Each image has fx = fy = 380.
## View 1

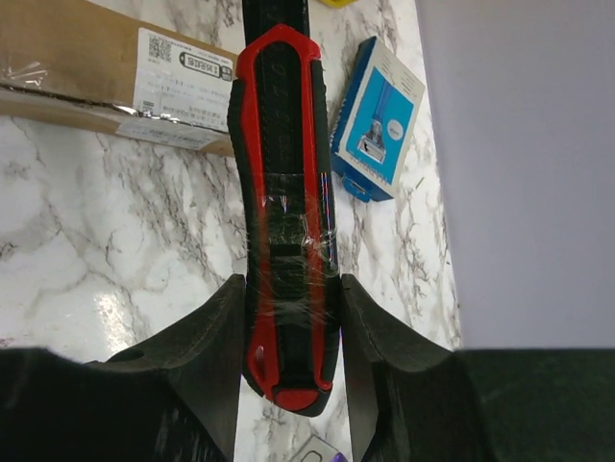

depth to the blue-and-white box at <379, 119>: 0.509 metres.
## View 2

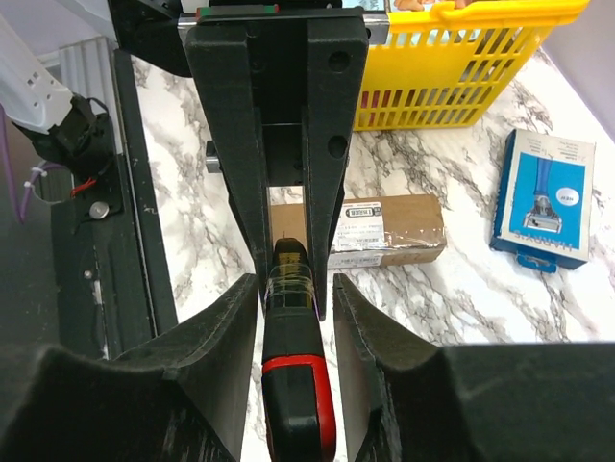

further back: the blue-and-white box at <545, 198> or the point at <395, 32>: The blue-and-white box at <545, 198>.
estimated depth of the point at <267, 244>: 0.163 metres.
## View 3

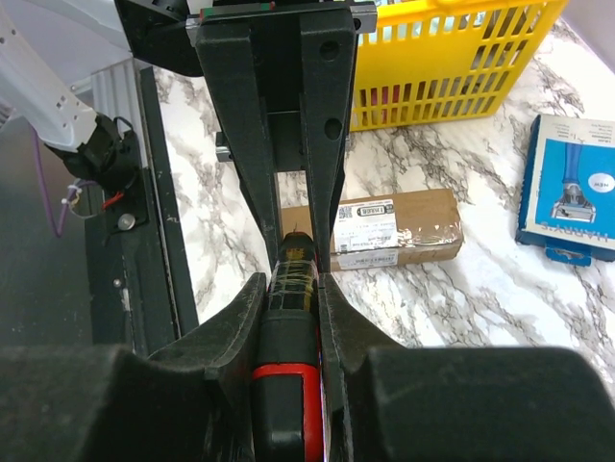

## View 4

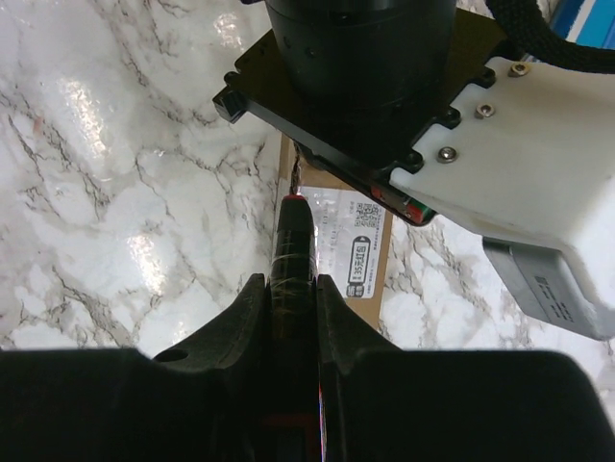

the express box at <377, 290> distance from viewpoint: 0.271 metres.
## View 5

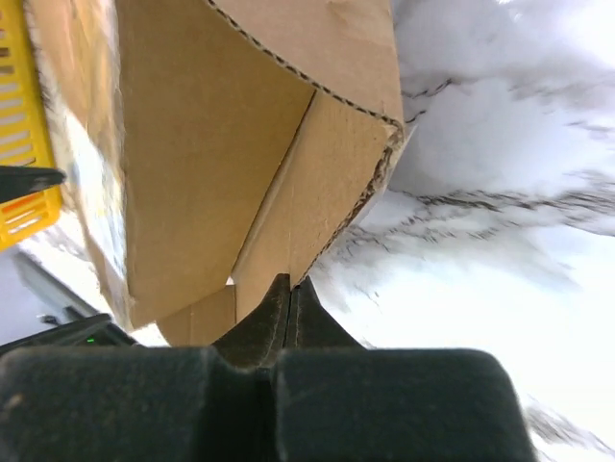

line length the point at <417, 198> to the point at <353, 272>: 0.063 metres.
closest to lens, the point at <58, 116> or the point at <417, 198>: The point at <417, 198>.
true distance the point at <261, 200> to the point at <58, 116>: 0.279 metres.
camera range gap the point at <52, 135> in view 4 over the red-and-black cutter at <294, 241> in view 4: 0.117 metres.
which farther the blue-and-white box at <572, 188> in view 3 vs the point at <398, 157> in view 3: The point at <398, 157> in view 3.
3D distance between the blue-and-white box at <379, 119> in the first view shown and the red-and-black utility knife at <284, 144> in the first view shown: 0.420 metres.
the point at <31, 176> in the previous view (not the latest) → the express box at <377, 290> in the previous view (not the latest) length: 0.267 metres.
